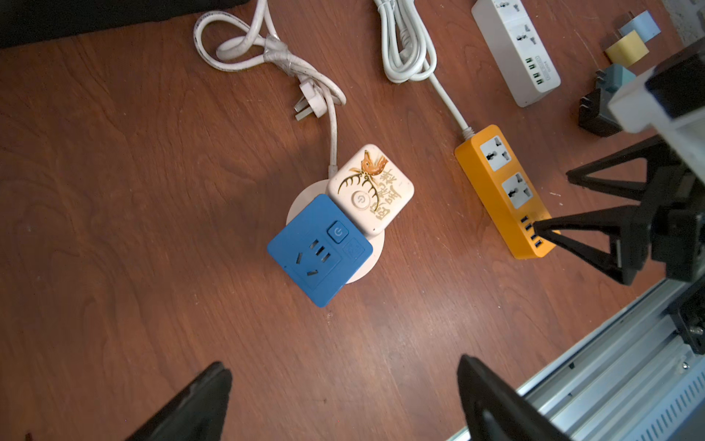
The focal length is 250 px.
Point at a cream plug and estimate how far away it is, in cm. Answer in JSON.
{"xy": [371, 189], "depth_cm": 19.6}
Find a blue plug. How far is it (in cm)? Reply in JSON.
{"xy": [320, 250], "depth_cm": 18.6}
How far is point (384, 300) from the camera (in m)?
0.276
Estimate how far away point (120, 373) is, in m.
0.217
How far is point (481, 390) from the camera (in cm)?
7.7
